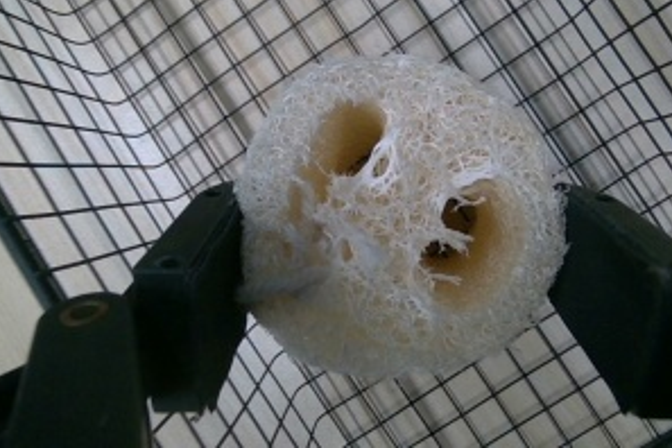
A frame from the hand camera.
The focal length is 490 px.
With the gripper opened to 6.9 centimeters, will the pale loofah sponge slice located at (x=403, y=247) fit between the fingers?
yep
